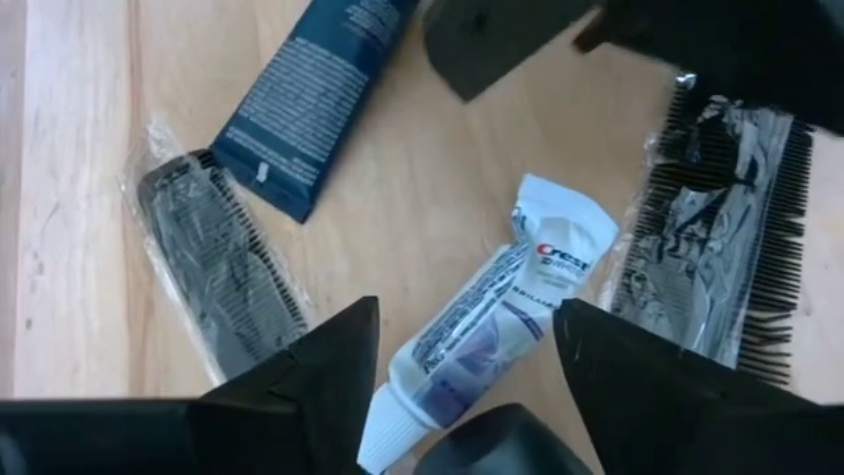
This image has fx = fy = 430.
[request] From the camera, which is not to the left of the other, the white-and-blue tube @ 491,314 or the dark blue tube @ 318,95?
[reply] the white-and-blue tube
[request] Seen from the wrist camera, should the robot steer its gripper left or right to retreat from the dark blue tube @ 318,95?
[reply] right
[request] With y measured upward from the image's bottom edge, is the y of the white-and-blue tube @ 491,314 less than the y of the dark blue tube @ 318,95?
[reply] yes
